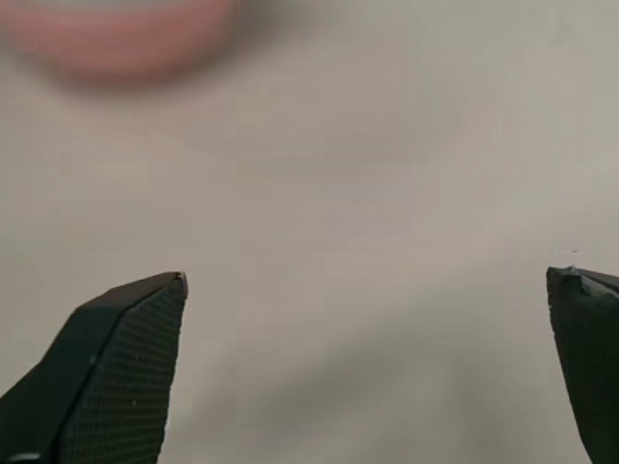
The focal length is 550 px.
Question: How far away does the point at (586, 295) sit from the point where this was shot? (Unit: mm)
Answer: Maybe 86 millimetres.

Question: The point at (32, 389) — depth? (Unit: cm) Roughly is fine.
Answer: The depth is 6 centimetres.

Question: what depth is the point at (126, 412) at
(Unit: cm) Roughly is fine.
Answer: Estimated at 7 centimetres.

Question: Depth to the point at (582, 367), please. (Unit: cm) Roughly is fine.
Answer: Looks like 9 centimetres.

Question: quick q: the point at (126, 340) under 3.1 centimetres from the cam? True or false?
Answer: false

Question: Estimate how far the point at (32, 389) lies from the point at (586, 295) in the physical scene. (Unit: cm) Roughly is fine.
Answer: Looks like 8 centimetres.

